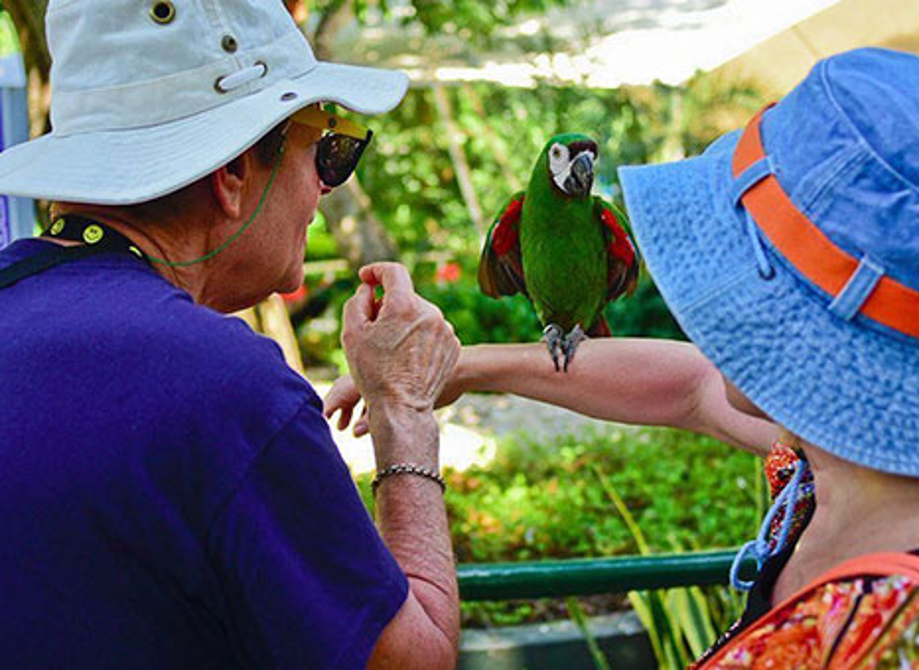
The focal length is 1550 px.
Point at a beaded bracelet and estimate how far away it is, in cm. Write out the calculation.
Position in the image: (407, 471)
Edges: (373, 477), (442, 477)
Size in pixels = 442 - 373 = 69 px
Actual size ≈ 5.9 cm
Distance from the camera = focal length * actual size / size in pixels = 1550 * 5.9 / 69 = 132.5 cm
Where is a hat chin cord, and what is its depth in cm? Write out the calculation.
Position in the image: (239, 231)
Edges: (168, 267), (286, 138)
Size in pixels = sqrt((286 - 168)^2 + (267 - 138)^2) = 175 px
Actual size ≈ 15.1 cm
Distance from the camera = focal length * actual size / size in pixels = 1550 * 15.1 / 175 = 133.7 cm
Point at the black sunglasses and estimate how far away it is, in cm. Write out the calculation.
Position in the image: (336, 144)
Edges: (316, 107), (350, 176)
Size in pixels = sqrt((350 - 316)^2 + (176 - 107)^2) = 77 px
Actual size ≈ 6.9 cm
Distance from the camera = focal length * actual size / size in pixels = 1550 * 6.9 / 77 = 138.9 cm
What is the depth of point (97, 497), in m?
1.173
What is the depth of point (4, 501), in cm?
118.4
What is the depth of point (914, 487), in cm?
108.9
